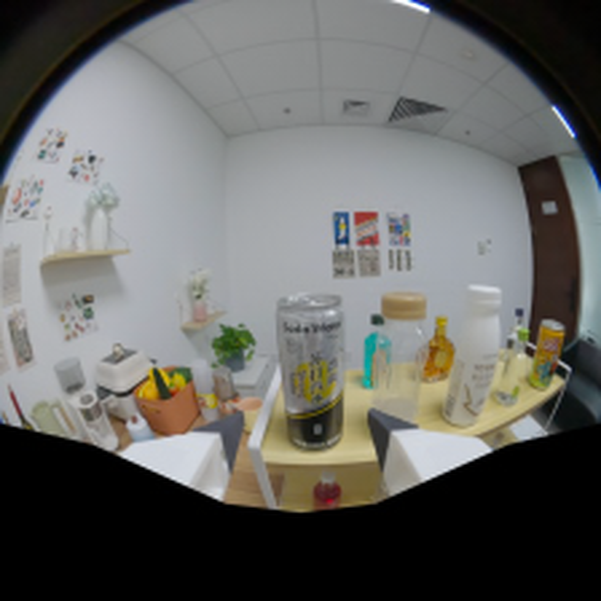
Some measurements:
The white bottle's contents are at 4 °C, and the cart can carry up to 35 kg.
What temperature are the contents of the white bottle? 4 °C
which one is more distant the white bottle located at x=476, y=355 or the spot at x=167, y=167 spot at x=167, y=167
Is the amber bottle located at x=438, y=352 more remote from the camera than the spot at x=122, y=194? no
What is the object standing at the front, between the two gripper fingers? It is a silver and black drink can with yellow markings, labelled as soda water.
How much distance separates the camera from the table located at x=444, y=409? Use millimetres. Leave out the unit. 206
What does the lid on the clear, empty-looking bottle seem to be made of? It looks like wood or bamboo, or something coloured to resemble it.
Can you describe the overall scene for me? This is a white-walled room with a tiled ceiling, seen through a wide fisheye lens with gripper fingers at the bottom. A light wooden cart in front holds a can and several bottles, while a counter on the left has appliances and a basket of produce. Shelves with vases, a leafy plant and posters decorate the walls.
